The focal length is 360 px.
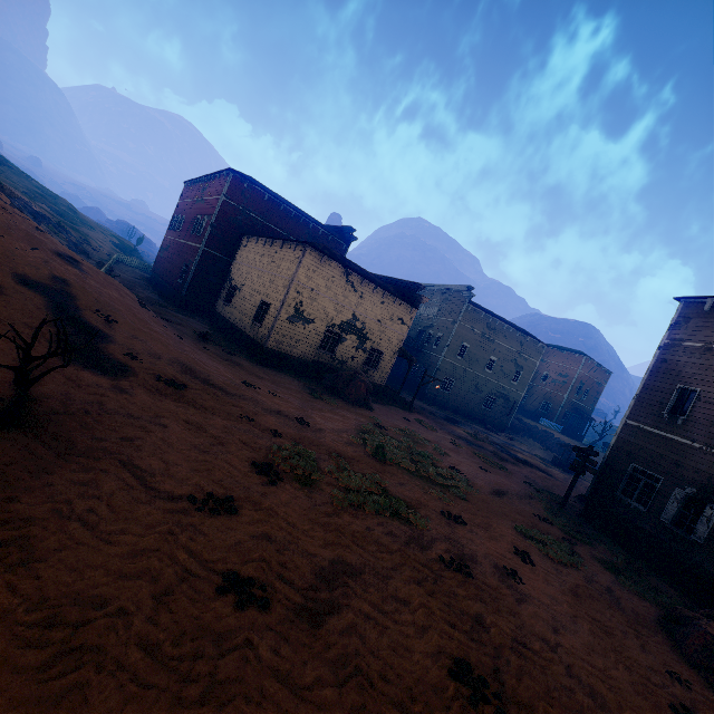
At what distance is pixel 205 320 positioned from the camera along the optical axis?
27.4 metres

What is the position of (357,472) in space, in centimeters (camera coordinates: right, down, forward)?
(2, 338, 1045)

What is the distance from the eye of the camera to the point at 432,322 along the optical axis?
40.9m

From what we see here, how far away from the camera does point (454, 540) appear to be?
28.8ft

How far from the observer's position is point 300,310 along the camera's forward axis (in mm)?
20500

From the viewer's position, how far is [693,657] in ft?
25.7

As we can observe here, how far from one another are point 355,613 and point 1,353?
9.22 meters

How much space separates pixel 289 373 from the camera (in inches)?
816

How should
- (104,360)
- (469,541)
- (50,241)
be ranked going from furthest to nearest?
(50,241) → (104,360) → (469,541)

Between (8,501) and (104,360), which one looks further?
(104,360)

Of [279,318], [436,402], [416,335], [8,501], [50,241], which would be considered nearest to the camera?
[8,501]

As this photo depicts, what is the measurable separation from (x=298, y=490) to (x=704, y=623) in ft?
32.7

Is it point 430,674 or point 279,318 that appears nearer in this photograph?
point 430,674

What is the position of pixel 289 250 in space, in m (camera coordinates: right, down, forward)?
(-3.93, -6.21, 20.81)

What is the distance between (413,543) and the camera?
7.77 m

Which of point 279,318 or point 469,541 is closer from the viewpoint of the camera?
point 469,541

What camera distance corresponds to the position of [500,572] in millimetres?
8102

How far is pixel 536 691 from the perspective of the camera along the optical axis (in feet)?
16.9

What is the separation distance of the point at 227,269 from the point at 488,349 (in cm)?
2706

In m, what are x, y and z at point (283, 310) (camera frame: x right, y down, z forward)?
(-4.07, -2.58, 19.89)

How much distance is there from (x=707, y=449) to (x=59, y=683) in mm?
18560

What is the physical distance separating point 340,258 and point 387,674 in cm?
2018

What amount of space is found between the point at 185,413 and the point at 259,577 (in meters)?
5.52
